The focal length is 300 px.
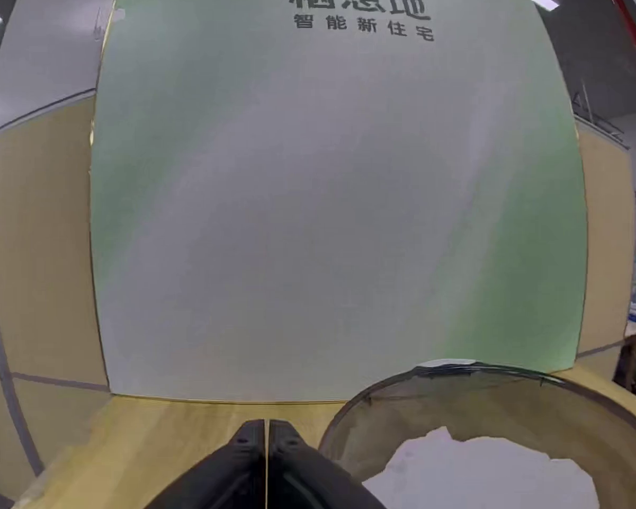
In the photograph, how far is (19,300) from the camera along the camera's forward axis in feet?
1.487

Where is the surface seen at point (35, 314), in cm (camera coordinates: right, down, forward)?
(-62.6, 11.7, 46.0)

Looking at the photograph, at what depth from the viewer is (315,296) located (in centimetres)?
52.0

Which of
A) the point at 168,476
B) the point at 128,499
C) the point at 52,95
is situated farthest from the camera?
the point at 52,95

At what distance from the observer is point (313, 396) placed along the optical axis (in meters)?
0.527

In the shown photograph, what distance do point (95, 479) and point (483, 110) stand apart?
3.103ft

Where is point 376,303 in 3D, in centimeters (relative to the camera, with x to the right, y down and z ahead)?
(10.6, 8.6, 53.2)

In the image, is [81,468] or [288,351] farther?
[288,351]

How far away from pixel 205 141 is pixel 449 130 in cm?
45.9

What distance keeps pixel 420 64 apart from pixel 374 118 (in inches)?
7.02

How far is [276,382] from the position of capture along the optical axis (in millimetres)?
518

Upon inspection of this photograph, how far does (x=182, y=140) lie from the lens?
48.6cm

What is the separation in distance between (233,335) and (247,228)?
0.191m

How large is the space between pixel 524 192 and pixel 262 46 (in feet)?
1.973

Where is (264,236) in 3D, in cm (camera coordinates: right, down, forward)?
(-9.0, -3.1, 50.7)

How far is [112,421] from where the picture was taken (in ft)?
1.294

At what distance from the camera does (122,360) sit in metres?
0.483

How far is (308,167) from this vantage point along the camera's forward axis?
0.512 meters

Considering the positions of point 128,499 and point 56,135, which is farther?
point 56,135

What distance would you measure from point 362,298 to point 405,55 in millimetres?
495

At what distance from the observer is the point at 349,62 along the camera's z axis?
0.515 m

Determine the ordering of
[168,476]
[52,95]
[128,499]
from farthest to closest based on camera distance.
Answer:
[52,95] → [168,476] → [128,499]

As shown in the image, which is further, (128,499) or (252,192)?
(252,192)
